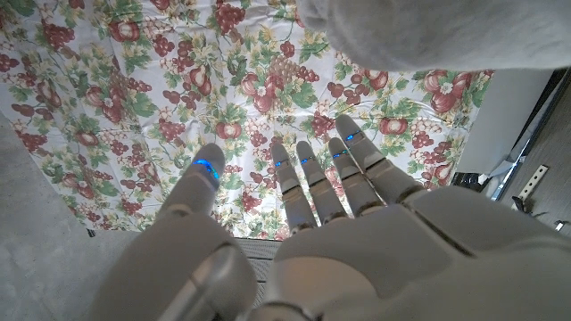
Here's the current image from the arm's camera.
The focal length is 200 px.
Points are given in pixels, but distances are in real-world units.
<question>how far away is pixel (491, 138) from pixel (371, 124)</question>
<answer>109.5cm</answer>
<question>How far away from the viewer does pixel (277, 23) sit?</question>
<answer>58.1cm</answer>
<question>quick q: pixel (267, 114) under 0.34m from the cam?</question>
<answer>No</answer>
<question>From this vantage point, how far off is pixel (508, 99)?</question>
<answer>108.3cm</answer>
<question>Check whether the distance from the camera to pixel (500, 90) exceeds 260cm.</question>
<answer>No</answer>
